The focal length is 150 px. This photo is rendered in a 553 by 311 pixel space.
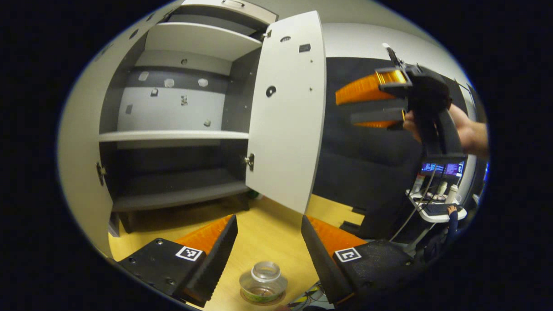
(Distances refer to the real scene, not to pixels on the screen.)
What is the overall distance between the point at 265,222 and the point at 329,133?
811 millimetres

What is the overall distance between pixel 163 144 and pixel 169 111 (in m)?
0.153

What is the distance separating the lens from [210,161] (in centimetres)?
59.8

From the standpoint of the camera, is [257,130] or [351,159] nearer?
[257,130]

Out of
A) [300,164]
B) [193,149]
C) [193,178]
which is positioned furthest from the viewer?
[193,149]

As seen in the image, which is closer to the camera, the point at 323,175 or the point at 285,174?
the point at 285,174

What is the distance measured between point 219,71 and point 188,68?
15.8cm

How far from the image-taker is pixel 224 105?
0.595m

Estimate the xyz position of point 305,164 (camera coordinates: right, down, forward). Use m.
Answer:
(0.063, 0.023, 0.314)

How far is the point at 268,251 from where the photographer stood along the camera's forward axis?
0.328 meters

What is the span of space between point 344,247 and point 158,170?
63.7 centimetres

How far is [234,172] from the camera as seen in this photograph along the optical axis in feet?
1.761

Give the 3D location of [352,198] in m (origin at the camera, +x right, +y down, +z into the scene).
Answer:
(0.716, 0.458, 1.176)

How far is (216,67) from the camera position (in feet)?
1.713

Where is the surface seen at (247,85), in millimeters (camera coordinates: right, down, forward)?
(-103, -292, 468)

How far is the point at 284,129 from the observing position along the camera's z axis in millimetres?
352

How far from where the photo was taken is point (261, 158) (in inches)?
16.38

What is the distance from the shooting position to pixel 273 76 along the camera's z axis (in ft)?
1.207

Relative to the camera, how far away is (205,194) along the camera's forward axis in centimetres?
37.8

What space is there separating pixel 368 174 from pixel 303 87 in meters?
1.085

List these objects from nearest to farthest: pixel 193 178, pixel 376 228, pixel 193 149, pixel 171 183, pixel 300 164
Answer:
pixel 300 164, pixel 171 183, pixel 193 178, pixel 193 149, pixel 376 228

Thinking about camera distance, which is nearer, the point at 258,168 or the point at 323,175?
the point at 258,168

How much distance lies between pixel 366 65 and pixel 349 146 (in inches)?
34.77
